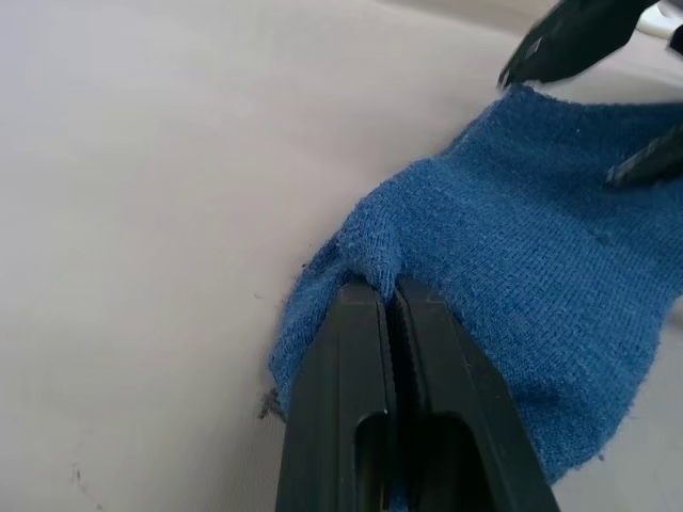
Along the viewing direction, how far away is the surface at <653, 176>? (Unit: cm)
About 11.9 centimetres.

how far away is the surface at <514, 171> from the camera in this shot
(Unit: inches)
Roughly 5.2 inches from the viewpoint.

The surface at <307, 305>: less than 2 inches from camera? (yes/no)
No

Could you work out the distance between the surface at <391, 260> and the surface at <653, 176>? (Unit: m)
Straight line: 0.086 metres.

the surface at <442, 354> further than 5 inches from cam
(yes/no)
No

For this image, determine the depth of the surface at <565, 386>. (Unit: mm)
83 millimetres from the camera.

